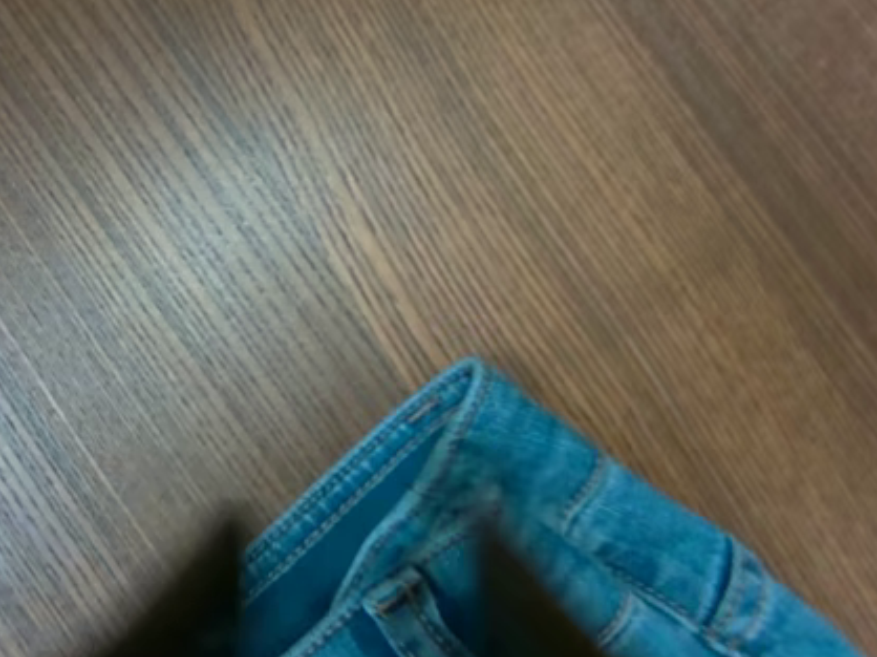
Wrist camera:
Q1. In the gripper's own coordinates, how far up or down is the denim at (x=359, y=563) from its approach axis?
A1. down by 0.058 m

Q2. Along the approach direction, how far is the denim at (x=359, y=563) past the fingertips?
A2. roughly 0.046 m

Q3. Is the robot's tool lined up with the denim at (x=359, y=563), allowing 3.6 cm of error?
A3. no

